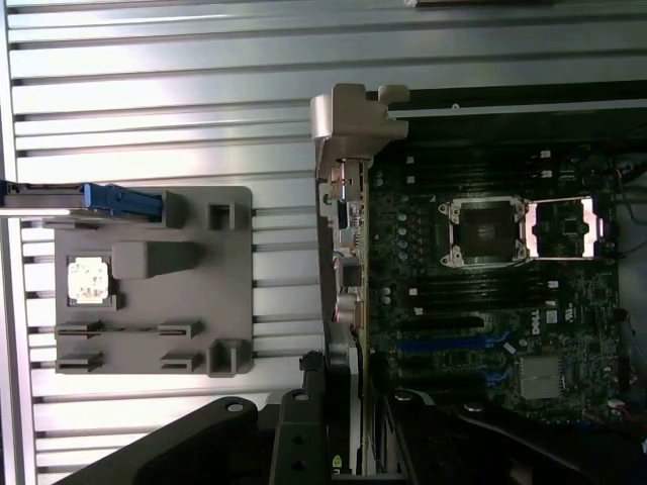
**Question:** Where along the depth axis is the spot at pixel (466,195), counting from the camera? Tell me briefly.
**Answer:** 42.4 centimetres, roughly.

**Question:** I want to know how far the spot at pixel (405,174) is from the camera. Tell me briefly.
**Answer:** Around 41.5 centimetres.

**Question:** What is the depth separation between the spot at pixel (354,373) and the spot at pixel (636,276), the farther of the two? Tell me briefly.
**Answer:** Around 30.5 centimetres, I think.

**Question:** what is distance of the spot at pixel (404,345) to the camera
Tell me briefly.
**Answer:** 42.6 centimetres.

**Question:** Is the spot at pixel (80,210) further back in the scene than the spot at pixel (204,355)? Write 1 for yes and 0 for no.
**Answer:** 0

